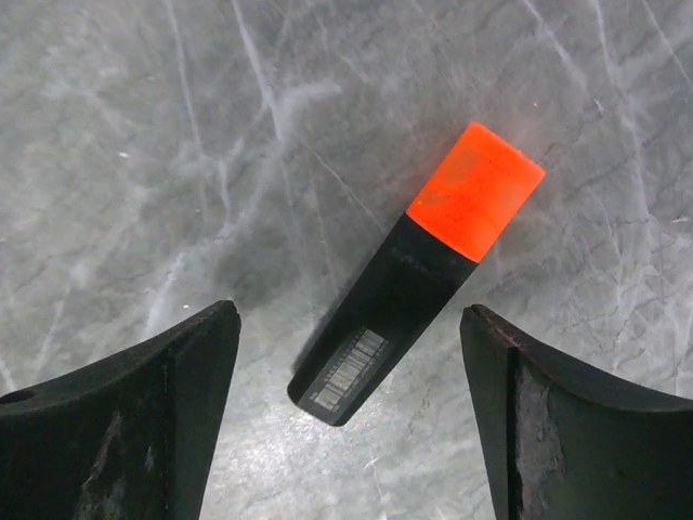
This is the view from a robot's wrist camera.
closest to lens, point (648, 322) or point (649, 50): point (649, 50)
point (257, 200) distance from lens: 0.149 metres
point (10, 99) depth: 0.144 metres
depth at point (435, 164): 0.143 metres
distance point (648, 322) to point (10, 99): 0.215 metres
